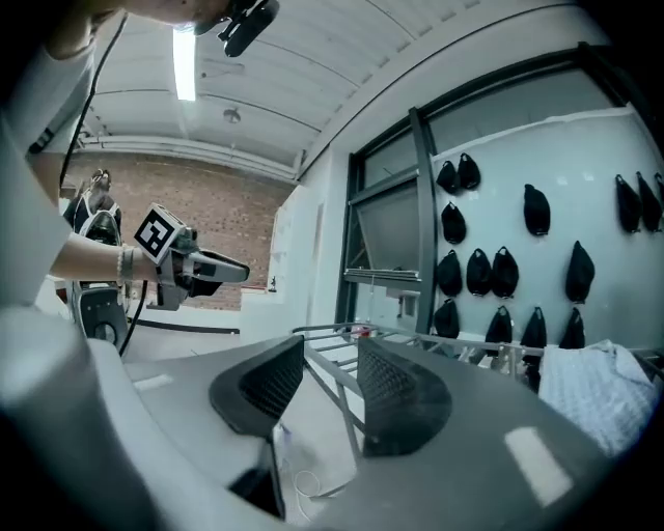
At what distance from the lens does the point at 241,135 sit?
175.4cm

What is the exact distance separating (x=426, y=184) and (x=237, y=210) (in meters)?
2.326

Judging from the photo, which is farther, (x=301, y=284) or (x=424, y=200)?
(x=301, y=284)

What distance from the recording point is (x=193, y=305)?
68.30 inches

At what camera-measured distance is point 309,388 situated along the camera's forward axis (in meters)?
1.164

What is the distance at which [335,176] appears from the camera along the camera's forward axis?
5.395 feet

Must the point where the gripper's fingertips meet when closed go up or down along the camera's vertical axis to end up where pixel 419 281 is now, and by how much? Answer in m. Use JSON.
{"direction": "down", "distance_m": 0.092}

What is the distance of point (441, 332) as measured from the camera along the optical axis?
73.8 cm

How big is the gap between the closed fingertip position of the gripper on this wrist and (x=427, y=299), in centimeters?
94.5

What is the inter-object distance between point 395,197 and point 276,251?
4.749 ft

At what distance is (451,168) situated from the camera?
77.4 centimetres

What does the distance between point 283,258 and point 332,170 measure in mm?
1116

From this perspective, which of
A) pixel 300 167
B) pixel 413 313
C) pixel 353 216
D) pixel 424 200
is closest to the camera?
pixel 424 200

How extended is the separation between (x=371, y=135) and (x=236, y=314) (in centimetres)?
288.0

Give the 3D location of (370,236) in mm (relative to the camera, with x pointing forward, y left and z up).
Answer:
(1627, -460, 232)

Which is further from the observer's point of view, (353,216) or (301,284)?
(353,216)

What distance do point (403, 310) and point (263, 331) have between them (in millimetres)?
1201

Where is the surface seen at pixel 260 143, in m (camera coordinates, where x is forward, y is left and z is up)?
(1.965, 1.007, 1.743)

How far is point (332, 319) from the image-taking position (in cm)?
157.9

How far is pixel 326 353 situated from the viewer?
1269mm

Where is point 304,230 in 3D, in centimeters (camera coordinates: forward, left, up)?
(146.3, 21.8, 26.5)

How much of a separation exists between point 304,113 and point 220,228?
6.123 ft

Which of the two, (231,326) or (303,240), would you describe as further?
(231,326)

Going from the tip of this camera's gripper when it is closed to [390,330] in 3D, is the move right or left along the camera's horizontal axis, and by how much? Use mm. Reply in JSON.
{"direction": "right", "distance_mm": 292}

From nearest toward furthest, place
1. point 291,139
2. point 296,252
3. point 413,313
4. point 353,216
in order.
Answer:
1. point 413,313
2. point 296,252
3. point 353,216
4. point 291,139

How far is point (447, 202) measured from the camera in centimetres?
86.1

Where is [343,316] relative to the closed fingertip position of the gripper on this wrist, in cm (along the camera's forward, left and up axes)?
(150.7, -18.1, -56.7)
